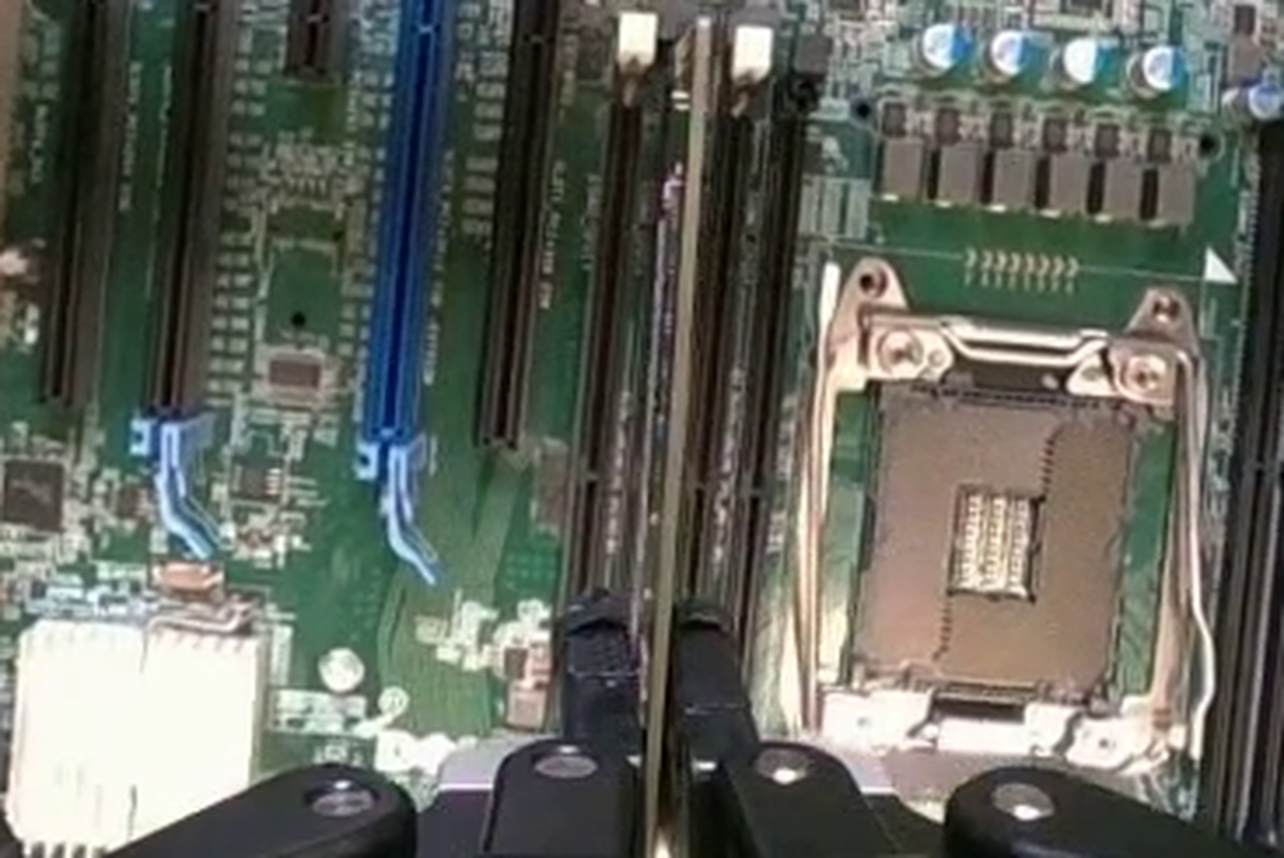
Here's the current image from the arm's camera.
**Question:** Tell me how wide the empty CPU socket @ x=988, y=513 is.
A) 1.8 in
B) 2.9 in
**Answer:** A) 1.8 in

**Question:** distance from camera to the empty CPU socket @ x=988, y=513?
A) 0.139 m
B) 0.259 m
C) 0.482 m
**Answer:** B) 0.259 m

